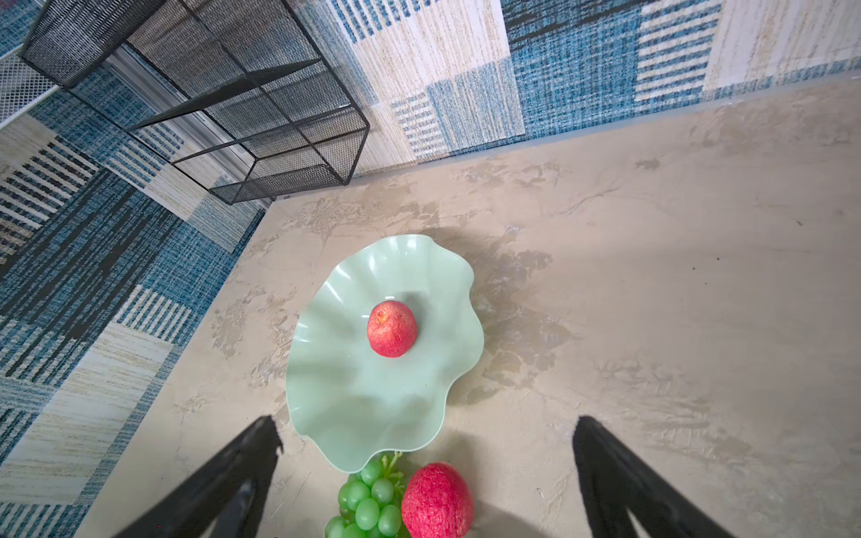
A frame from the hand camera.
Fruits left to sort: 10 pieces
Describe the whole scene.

A wavy-edged dish holding a small reddish fruit sits on a beige, marbled surface, with green grapes and a larger red, round fruit-like object beside it. A black mesh rack stands near a blue and white patterned backdrop. Two dark gripper fingers reach in from the bottom of the view.

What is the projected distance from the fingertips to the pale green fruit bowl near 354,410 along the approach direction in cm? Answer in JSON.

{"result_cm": 16.3}

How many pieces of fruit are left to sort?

There are 10 pieces of fruit left to sort.

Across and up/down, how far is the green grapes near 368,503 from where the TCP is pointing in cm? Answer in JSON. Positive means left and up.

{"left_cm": 4.3, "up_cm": -17.3}

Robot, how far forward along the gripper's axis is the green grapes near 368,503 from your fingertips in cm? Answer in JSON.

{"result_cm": 7.1}

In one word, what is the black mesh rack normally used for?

Storage

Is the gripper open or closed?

It is open.

